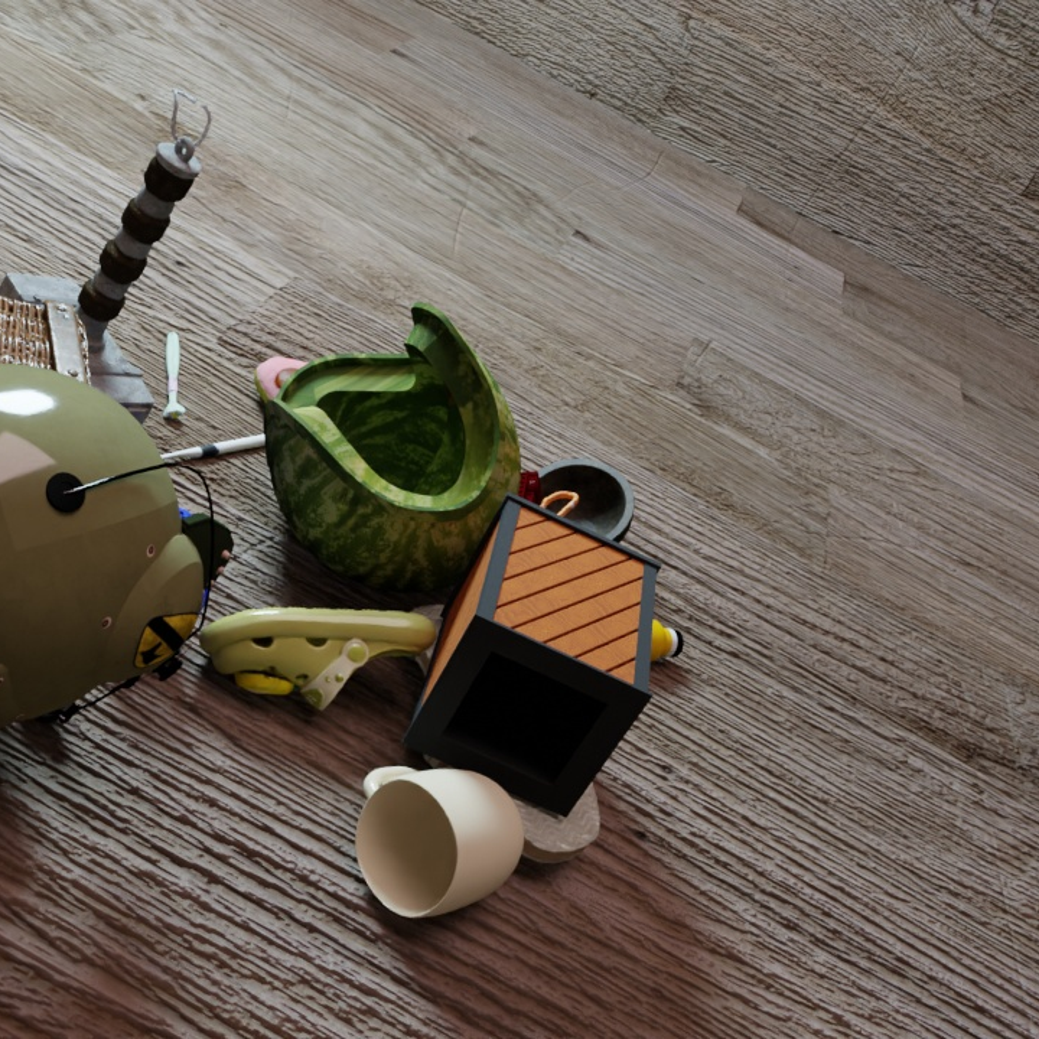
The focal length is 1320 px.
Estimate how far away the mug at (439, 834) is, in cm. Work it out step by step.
Opposite edges: (354, 842), (524, 842)
Actual span ≈ 12.3 cm
Apparent span = 524 - 354 = 170 px
Distance = focal length · actual span / apparent span = 1320 · 12.3 / 170 = 95.5 cm
